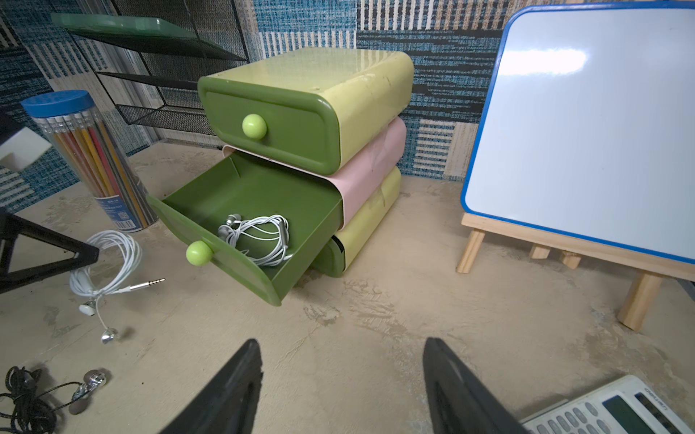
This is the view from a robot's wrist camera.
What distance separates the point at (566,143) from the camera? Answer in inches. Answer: 10.3 in, roughly.
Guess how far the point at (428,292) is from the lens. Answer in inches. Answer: It's about 12.9 in away.
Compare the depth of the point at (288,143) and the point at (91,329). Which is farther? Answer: The point at (91,329) lies farther out.
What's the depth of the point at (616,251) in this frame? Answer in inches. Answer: About 10.1 in.
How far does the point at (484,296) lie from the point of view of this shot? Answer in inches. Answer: 12.6 in.
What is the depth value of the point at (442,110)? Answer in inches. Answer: About 19.4 in.
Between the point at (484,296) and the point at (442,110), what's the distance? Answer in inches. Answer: ~13.6 in
